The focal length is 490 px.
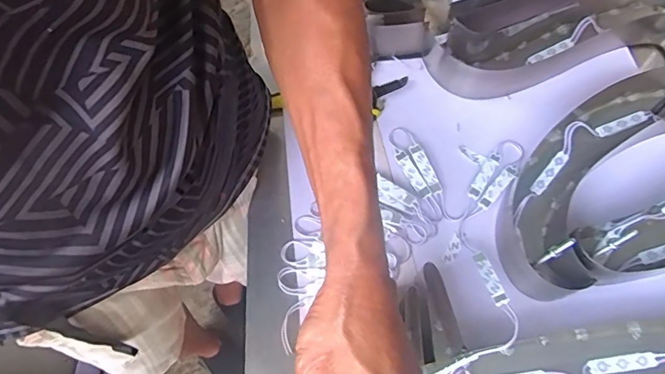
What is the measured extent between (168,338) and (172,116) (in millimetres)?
534

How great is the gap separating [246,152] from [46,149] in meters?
0.220

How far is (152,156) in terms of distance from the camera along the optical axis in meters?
0.290

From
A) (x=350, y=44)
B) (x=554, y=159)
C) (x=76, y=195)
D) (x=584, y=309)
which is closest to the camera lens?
(x=76, y=195)

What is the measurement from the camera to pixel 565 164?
518mm

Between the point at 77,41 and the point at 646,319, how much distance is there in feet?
1.645

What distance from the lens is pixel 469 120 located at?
21.53 inches

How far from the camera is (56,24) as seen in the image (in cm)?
20.5

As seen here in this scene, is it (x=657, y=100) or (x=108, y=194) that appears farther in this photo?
(x=657, y=100)

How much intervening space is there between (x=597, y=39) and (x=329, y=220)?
46.7 centimetres

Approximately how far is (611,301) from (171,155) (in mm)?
416

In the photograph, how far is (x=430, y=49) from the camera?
21.90 inches

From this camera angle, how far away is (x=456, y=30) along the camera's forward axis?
22.03 inches

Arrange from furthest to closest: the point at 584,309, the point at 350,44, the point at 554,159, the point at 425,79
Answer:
1. the point at 425,79
2. the point at 554,159
3. the point at 584,309
4. the point at 350,44

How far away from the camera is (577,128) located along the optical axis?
20.72 inches

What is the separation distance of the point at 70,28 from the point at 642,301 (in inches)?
19.94

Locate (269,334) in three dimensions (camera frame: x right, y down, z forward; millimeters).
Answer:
(-60, 139, 457)

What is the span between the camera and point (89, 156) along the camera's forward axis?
0.260 meters

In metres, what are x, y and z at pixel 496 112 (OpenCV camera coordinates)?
(0.185, -0.084, 0.553)

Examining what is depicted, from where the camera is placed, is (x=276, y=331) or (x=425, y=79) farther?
(x=425, y=79)

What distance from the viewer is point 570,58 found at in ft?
1.879

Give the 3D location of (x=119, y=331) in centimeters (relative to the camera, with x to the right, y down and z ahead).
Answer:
(-23.9, 16.2, 53.8)

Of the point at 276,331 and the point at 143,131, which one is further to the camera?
the point at 276,331
